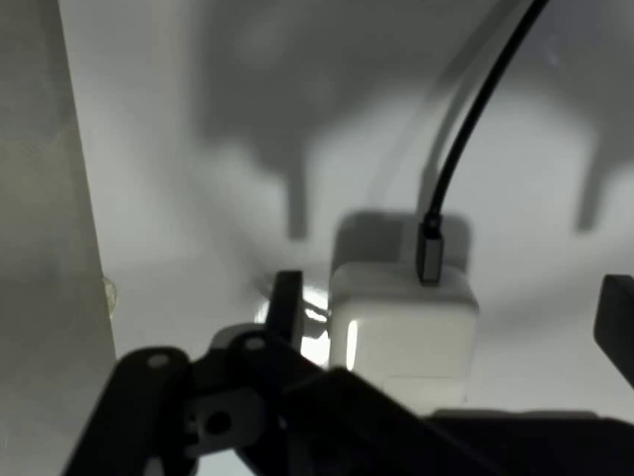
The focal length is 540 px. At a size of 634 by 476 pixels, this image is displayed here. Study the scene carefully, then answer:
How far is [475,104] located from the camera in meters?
0.158

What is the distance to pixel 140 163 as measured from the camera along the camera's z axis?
0.176 metres

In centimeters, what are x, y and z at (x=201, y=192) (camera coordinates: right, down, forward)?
(-3.7, -1.5, 17.9)

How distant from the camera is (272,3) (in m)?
0.156

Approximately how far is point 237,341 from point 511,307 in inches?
4.50

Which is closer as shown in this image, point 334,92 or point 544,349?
point 334,92

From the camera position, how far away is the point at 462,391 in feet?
0.538

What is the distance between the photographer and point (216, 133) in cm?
17.1

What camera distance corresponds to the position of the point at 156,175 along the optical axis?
178 mm

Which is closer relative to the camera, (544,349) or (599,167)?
(599,167)

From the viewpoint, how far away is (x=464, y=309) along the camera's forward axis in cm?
15.6

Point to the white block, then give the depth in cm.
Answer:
(401,340), 15.9 cm

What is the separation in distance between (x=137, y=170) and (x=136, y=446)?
109 millimetres

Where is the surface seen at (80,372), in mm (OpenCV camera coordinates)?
(-88, 51, 211)

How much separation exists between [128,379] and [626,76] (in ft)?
0.524

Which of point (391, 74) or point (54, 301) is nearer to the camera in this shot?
point (391, 74)

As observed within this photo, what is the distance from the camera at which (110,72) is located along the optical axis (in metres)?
0.166
